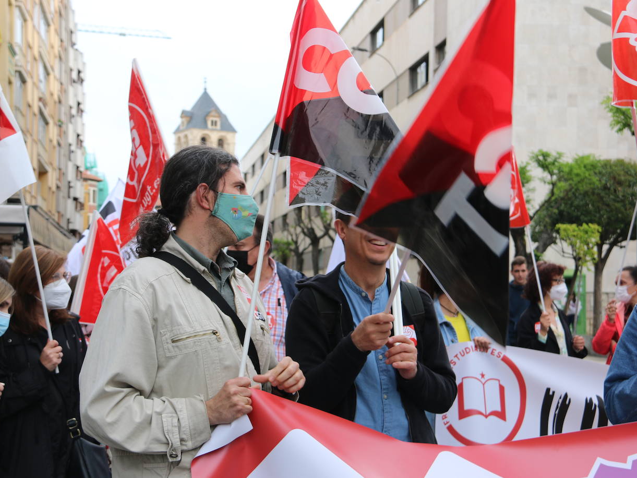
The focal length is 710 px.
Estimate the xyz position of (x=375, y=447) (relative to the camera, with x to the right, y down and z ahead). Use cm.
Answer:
(20, 73, 248)

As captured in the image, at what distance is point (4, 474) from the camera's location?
4.10m

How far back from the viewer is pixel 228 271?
275 centimetres

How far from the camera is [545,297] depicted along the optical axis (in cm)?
649

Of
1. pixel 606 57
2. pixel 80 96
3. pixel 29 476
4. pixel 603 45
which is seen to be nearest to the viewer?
pixel 29 476

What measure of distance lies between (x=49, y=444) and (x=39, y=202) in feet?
110

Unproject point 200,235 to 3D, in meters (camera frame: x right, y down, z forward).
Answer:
(-0.44, -0.01, 2.66)

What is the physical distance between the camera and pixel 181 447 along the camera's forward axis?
226 cm

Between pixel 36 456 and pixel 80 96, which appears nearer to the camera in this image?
pixel 36 456

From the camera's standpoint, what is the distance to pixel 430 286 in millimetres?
5235

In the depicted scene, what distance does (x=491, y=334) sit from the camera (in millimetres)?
2056

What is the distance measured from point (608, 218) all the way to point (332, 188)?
22113 millimetres

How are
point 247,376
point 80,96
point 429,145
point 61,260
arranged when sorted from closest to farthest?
point 429,145 < point 247,376 < point 61,260 < point 80,96

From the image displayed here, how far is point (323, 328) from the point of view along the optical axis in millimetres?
2932

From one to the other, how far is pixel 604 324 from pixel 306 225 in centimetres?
3931

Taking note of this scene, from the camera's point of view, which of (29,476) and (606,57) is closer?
(29,476)

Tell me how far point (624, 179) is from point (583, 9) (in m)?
7.37

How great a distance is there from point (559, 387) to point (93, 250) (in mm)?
4179

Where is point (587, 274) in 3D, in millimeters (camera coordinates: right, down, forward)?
(10315, 1349, 27370)

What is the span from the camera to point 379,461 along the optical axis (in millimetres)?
2423

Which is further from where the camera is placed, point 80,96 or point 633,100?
point 80,96

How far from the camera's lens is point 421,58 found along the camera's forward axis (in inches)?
1194

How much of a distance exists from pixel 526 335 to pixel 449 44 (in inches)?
895
